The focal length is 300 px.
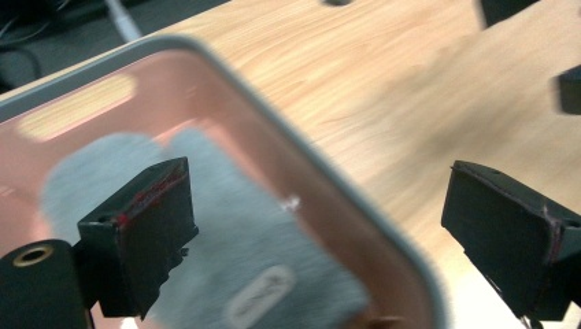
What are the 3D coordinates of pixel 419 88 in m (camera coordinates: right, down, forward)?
(0.136, -0.081, 0.312)

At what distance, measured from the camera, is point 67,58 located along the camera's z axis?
1294mm

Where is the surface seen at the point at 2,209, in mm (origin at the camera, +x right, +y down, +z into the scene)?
(-210, 32, 215)

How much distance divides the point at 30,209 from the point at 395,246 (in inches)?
10.87

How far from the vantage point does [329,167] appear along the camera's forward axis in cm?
16.4

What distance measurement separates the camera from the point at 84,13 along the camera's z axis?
4.776ft

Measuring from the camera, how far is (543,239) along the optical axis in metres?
0.06

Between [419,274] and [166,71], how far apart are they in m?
0.23

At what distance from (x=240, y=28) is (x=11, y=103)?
0.26 m

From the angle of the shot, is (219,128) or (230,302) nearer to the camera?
(230,302)

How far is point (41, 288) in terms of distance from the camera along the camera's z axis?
0.05 meters

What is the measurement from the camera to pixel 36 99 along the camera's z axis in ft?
0.66

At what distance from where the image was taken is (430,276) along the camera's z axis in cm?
13.2

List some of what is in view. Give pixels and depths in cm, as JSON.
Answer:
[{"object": "sock", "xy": [274, 232], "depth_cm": 16.7}]

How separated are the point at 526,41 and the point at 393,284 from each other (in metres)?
0.36

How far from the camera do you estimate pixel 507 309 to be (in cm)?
19.9

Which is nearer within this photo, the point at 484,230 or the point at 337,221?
the point at 484,230

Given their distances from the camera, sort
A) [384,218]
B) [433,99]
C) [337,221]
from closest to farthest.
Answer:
[384,218] → [337,221] → [433,99]
